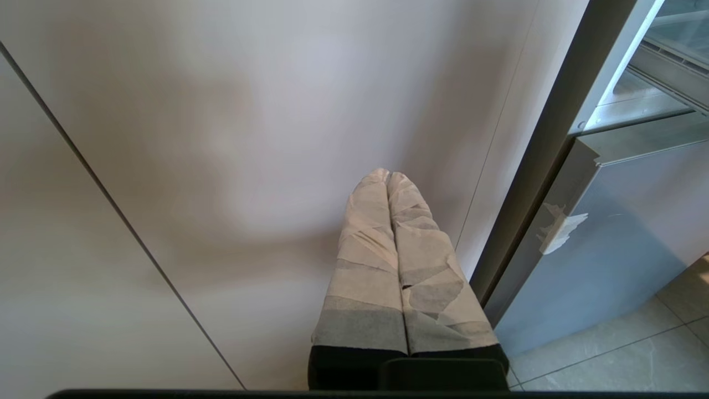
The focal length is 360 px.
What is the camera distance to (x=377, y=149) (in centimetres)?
44.6

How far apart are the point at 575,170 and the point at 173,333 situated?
0.671m

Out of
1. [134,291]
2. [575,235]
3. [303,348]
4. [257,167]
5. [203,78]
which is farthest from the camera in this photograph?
[303,348]

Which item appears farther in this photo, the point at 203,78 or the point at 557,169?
the point at 557,169

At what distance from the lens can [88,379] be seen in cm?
60.8

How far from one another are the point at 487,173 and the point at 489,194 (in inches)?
2.24

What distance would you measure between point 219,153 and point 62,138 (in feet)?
0.428

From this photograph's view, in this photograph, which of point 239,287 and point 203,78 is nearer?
point 203,78

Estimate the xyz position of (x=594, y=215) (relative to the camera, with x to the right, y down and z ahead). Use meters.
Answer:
(0.373, 0.018, 0.563)

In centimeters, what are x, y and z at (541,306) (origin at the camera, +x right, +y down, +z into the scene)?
(42.6, 23.6, 82.6)

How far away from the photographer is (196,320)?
584 millimetres

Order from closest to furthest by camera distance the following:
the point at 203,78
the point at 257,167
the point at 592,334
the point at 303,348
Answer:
the point at 203,78 < the point at 257,167 < the point at 303,348 < the point at 592,334

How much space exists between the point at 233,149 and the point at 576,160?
1.518 feet

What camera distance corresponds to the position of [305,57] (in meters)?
0.335

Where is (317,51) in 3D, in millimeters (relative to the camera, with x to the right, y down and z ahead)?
(-35, -141, 334)

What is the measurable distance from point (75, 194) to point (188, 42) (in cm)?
19.6

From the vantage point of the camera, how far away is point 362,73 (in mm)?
365

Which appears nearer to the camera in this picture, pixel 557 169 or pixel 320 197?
pixel 320 197

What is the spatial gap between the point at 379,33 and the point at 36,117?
30.2cm

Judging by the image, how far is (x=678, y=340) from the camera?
3.780ft

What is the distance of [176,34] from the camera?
287mm

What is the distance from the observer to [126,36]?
27.8 cm

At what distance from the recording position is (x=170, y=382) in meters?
0.715
